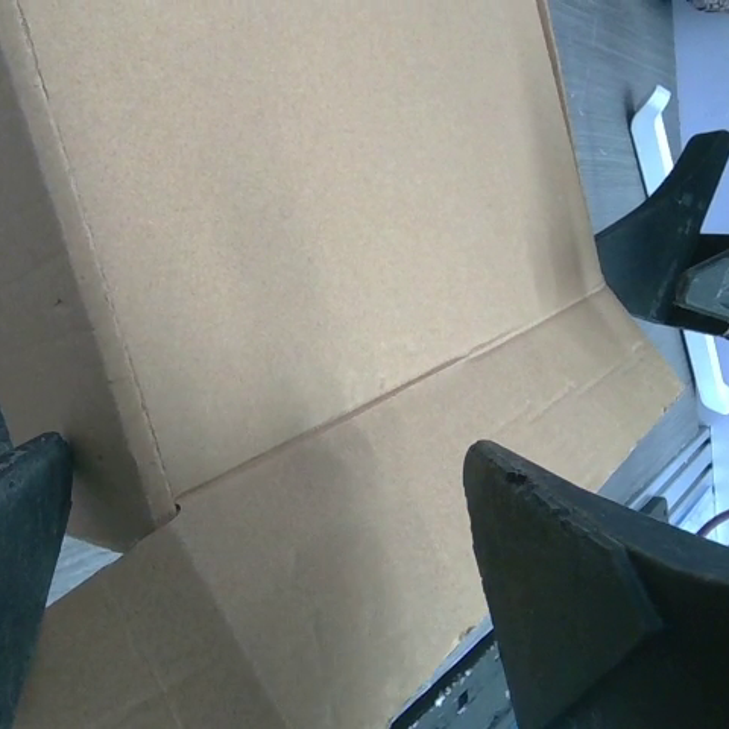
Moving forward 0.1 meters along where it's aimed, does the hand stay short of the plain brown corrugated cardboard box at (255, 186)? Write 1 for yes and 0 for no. 0
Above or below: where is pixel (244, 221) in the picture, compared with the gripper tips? above
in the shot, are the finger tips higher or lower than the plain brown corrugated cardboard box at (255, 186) lower
